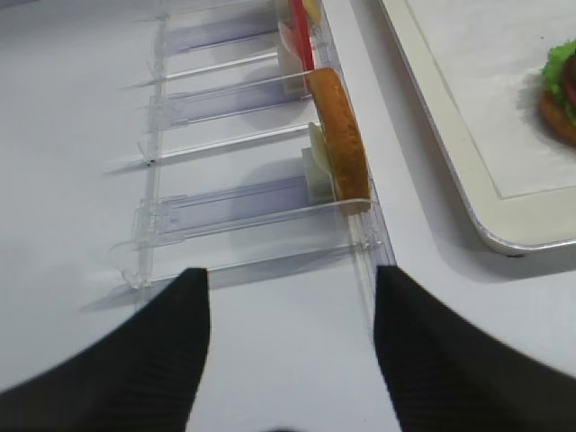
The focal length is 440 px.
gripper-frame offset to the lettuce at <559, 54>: 8.4 inches to the right, 1.8 inches up and 10.2 inches forward
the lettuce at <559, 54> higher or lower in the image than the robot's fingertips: higher
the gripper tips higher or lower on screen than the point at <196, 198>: lower
